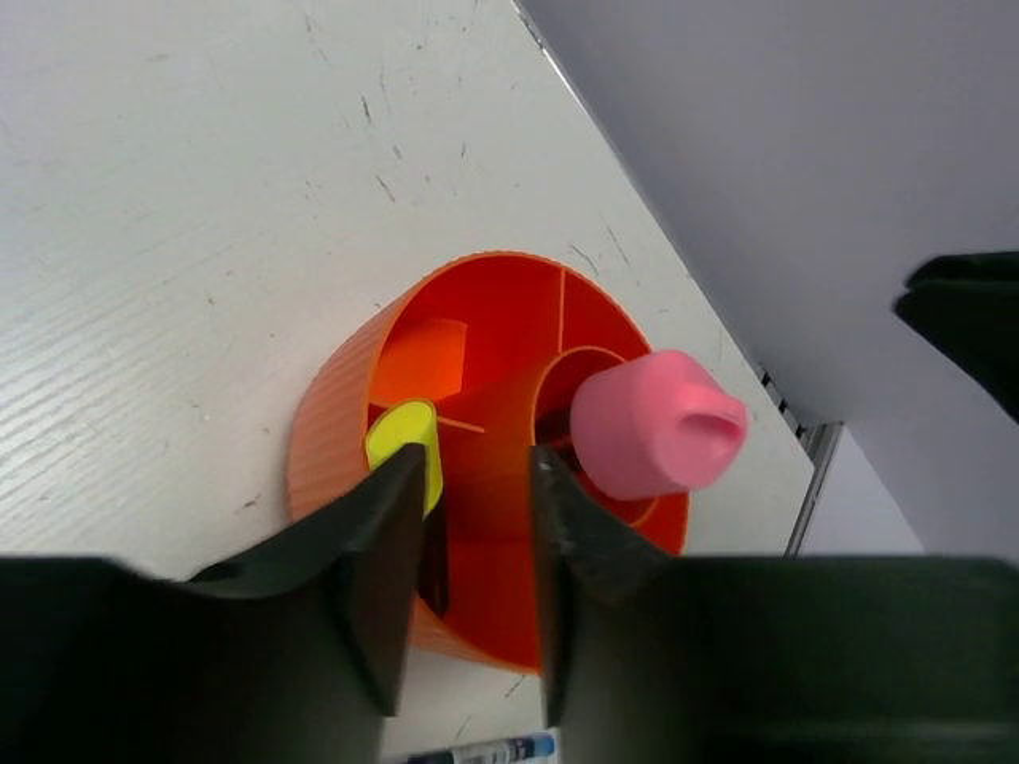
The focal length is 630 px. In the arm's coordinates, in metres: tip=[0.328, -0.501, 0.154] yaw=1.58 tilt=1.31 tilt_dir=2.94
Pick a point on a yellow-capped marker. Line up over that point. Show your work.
Yellow-capped marker: pixel (411, 420)
Where the gripper would land: (275, 520)
Gap right in the image ≈ 0.001 m
Gap up in the image ≈ 0.017 m
Image right, in the arm's axes = (cos(yaw), sin(yaw)) = (cos(1.58), sin(1.58)) = (-0.009, 1.000)
Image up, in the arm's axes = (-sin(yaw), cos(yaw)) = (-1.000, -0.009)
Move = gap right * image right + gap up * image up = 0.001 * (-0.009, 1.000) + 0.017 * (-1.000, -0.009) = (-0.017, 0.001) m
Goal = tip + move = (0.328, -0.501) + (-0.017, 0.001) = (0.311, -0.500) m
Distance to move = sqrt((-0.017)^2 + 0.001^2) = 0.017 m
Lined up before moving (within 0.02 m)? 0.017 < 0.02, so yes
